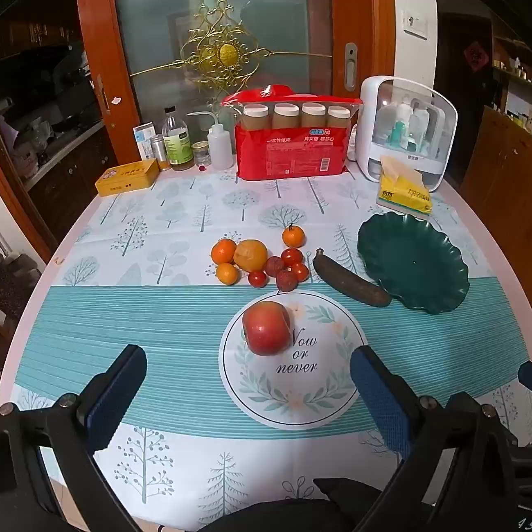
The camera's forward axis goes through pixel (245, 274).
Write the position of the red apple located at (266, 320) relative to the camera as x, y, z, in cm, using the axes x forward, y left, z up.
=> 28.5, -2.4, -4.9
